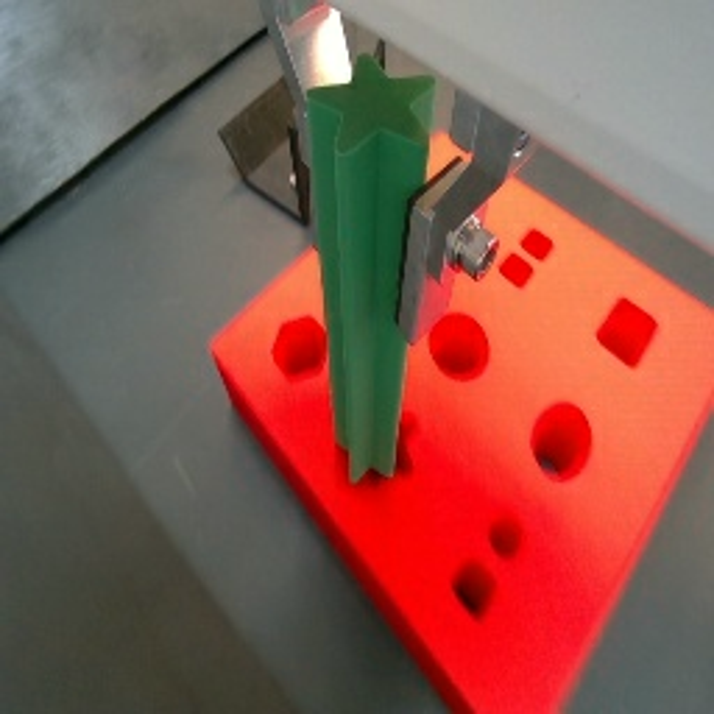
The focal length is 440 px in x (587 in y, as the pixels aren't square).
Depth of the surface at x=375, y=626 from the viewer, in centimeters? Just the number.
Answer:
24.3
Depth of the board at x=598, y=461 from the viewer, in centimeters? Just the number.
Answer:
22.5
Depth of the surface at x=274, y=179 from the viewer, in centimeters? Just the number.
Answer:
41.2
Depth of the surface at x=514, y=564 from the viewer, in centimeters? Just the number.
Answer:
20.5
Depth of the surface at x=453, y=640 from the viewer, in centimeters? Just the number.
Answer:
19.3
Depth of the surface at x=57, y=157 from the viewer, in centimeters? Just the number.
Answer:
42.7
